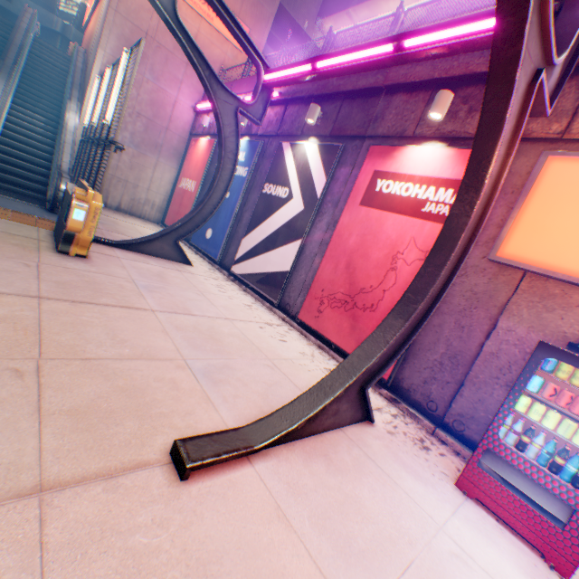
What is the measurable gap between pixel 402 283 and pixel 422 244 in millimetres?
790

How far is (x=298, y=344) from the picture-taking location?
6.23 meters

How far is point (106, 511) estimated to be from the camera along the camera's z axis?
1827 mm

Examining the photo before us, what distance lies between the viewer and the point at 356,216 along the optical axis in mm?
6414

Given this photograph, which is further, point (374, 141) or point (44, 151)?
point (44, 151)

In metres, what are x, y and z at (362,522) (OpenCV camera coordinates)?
(0.63, 2.02, 2.52)

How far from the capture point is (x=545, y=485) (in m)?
3.03

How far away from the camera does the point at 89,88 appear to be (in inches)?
463

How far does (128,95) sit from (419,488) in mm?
9302

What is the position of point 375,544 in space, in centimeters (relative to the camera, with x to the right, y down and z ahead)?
(71, 208, 237)

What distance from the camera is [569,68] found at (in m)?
3.77

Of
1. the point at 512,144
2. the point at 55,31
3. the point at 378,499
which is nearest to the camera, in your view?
the point at 378,499

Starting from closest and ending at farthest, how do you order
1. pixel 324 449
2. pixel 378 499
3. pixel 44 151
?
pixel 378 499
pixel 324 449
pixel 44 151

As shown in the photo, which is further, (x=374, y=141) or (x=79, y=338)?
(x=374, y=141)

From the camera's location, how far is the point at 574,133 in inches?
162

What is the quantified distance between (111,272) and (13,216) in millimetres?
3284

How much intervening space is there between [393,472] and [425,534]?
685mm

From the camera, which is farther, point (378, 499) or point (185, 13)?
point (185, 13)

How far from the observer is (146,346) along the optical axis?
12.4 ft

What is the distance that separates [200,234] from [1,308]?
28.4 ft

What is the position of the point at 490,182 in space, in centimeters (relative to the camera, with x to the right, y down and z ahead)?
(260, -139, 375)

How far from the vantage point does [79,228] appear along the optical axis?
5.54 m

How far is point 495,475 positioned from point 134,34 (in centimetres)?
1768
